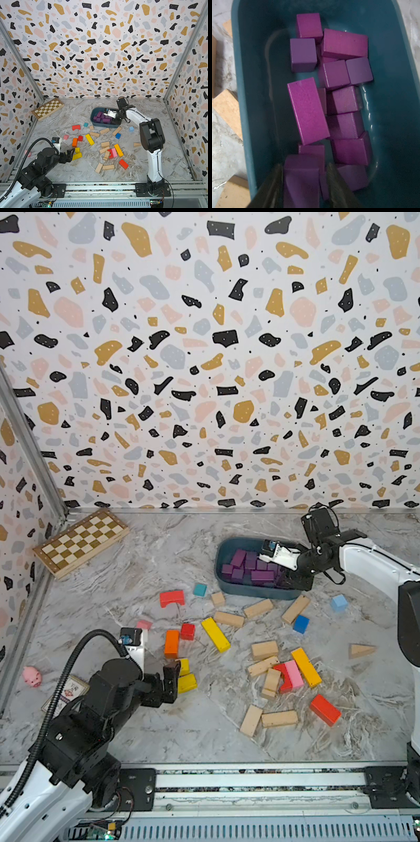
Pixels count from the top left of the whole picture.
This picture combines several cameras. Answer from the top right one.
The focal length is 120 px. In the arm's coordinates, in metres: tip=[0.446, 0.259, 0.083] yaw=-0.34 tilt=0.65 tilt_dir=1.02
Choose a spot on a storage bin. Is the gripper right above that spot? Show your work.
Storage bin: at (402, 108)
Going straight down, the gripper lands at: (305, 169)
Gap right in the picture ≈ 0.112 m
Gap up in the picture ≈ 0.051 m
Picture right, in the arm's axes = (cos(yaw), sin(yaw)) = (cos(-0.34), sin(-0.34)) = (0.943, -0.333)
Picture up, in the arm's axes = (-sin(yaw), cos(yaw)) = (0.333, 0.943)
Move = gap right × picture right + gap up × picture up = 0.112 × (0.943, -0.333) + 0.051 × (0.333, 0.943) = (0.123, 0.011) m
Target = tip + move = (0.446, 0.259) + (0.123, 0.011) = (0.569, 0.270) m
Distance to move = √(0.123² + 0.011²) = 0.123 m
Lined up (within 0.02 m)? 0.123 ≥ 0.02, so no
